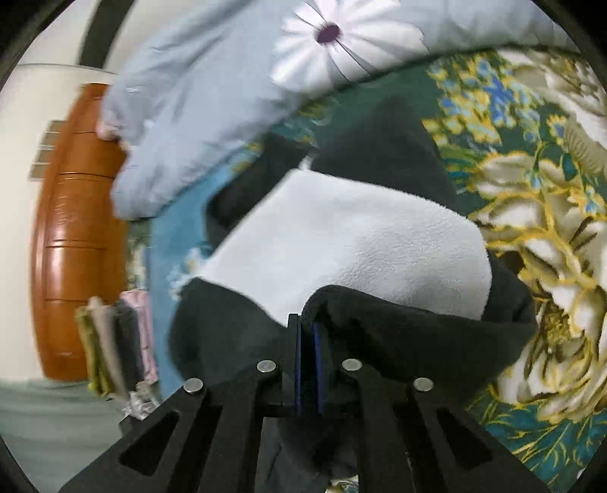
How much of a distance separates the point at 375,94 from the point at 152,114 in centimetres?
81.9

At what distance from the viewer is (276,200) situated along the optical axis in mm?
189

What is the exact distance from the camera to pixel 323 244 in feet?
0.52

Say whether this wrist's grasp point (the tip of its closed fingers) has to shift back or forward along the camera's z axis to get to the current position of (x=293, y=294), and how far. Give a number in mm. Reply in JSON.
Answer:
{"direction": "forward", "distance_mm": 44}

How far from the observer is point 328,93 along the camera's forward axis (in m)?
0.22

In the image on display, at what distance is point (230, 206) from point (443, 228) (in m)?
0.21

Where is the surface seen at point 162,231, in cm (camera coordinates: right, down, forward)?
(-38.4, -7.4, 55.6)

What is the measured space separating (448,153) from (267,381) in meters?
0.19

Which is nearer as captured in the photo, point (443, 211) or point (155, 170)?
point (443, 211)

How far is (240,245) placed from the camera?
8.42 inches

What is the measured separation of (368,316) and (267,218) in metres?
0.12

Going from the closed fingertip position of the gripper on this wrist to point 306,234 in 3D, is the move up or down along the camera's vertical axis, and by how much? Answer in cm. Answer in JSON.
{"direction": "up", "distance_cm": 5.4}

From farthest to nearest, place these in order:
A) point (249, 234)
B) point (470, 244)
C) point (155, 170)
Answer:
point (155, 170) → point (249, 234) → point (470, 244)

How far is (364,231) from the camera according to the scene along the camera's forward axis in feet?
0.45

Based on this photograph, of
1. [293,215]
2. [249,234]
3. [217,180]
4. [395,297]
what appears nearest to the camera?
[395,297]

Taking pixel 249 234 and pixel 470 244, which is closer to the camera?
pixel 470 244

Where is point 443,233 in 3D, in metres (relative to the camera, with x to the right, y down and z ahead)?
(0.077, -0.014, 0.111)

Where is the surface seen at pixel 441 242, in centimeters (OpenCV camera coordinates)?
(7.5, -0.9, 11.1)

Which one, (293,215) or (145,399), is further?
(145,399)

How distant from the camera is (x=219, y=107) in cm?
32.1

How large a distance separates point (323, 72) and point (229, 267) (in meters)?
0.23

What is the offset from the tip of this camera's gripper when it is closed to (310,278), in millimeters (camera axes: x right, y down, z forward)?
(4, -22, 34)

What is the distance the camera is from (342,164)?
6.23 inches

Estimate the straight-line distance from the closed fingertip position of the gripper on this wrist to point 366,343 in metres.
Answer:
0.04

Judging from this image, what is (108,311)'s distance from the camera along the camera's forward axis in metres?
0.52

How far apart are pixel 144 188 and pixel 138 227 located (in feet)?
1.29

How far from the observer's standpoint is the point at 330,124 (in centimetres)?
22.1
